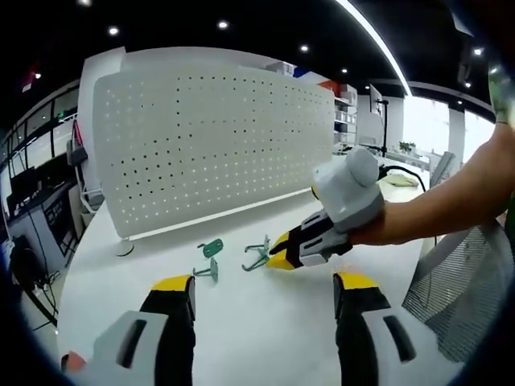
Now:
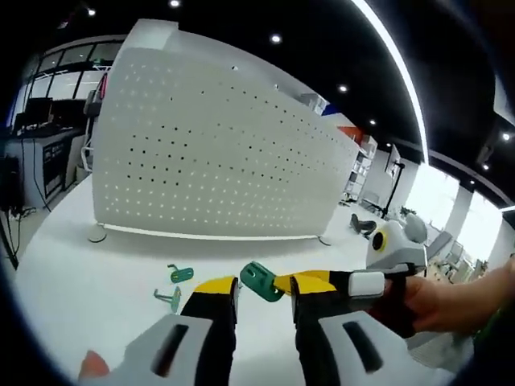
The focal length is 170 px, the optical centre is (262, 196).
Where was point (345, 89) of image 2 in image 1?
[307, 48]
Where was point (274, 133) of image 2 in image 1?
[251, 102]
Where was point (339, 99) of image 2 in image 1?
[305, 59]
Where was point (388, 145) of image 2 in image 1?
[366, 87]
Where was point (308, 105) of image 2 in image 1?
[276, 72]
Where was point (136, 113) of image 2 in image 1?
[127, 128]
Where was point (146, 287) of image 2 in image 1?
[184, 270]
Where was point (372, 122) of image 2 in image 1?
[344, 71]
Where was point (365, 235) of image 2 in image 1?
hidden
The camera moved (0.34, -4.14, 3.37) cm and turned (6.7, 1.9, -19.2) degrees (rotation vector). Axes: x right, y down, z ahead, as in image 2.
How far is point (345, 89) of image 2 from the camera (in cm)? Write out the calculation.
Same point in image 1: (307, 48)
Lens distortion: too large to triangulate
Estimated depth ≈ 274.9 cm
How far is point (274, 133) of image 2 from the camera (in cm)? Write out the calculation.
Same point in image 1: (251, 102)
Lens distortion: too large to triangulate
Estimated depth ≈ 35.3 cm
